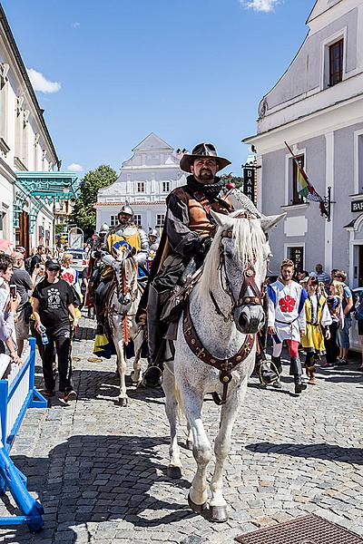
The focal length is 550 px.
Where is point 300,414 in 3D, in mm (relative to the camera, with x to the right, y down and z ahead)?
(1579, 1892, 7289)

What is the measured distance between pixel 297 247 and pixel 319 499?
43.3ft

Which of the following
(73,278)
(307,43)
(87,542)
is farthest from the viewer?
(307,43)

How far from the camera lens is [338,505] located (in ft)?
14.6

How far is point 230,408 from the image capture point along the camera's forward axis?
412cm

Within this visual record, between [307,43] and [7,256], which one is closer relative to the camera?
[7,256]

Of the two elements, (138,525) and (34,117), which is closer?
(138,525)

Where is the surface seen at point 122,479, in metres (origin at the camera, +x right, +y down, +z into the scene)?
(-0.53, 1.86, 4.95)

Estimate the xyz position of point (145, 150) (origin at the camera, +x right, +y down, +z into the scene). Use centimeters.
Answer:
(-345, -1174, 5297)

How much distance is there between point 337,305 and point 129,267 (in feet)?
16.7

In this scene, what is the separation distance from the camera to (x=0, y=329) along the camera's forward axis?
6.25m

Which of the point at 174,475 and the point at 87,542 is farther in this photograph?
the point at 174,475

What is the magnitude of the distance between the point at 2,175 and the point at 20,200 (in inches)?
142

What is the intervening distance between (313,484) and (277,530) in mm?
961

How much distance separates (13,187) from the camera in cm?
1905

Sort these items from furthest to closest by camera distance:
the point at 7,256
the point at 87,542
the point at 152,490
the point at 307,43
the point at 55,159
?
the point at 55,159 > the point at 307,43 > the point at 7,256 > the point at 152,490 > the point at 87,542

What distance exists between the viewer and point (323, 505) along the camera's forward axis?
14.6ft

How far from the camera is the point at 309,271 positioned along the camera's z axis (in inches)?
650

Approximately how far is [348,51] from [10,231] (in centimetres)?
1192

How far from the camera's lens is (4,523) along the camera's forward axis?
399 cm

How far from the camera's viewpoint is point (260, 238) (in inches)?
136

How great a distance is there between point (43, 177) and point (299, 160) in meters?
8.91

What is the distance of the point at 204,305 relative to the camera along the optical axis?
3.94 m
